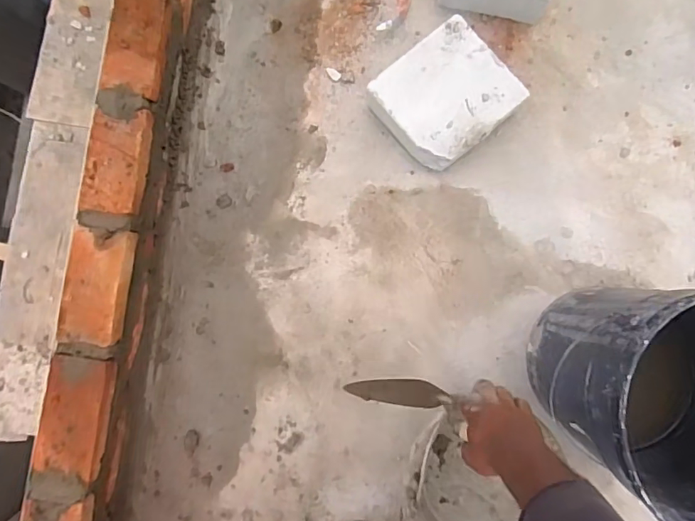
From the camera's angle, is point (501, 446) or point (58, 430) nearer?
point (501, 446)

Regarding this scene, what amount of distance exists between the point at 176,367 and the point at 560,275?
0.729m

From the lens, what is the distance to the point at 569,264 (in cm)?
91.1

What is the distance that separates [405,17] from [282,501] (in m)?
0.930

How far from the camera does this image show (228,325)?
0.937 metres

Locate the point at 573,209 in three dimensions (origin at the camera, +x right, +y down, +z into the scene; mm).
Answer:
(432, -101, 907)

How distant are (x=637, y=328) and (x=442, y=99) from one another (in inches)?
18.64

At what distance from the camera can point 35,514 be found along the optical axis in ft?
2.688

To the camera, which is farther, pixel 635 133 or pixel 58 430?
pixel 635 133

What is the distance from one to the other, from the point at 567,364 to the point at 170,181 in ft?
2.438

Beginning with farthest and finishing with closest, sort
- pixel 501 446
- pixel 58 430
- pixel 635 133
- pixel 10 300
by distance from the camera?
pixel 10 300, pixel 635 133, pixel 58 430, pixel 501 446

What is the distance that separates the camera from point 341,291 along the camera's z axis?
3.052ft

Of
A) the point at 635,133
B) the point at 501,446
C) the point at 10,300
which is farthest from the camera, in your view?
the point at 10,300

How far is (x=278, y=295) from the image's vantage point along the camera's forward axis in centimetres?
92.7

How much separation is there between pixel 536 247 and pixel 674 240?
26.5cm

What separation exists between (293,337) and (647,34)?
0.919 metres

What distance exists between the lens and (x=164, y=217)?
3.042 ft

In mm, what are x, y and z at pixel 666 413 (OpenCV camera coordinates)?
(513, 241, 790)

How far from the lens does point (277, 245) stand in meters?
0.933

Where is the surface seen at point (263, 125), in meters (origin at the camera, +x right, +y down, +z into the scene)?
(-0.162, -0.267, 0.940)

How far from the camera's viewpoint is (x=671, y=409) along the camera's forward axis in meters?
0.786

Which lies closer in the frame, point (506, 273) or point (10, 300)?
point (506, 273)

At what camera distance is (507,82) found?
0.815 m
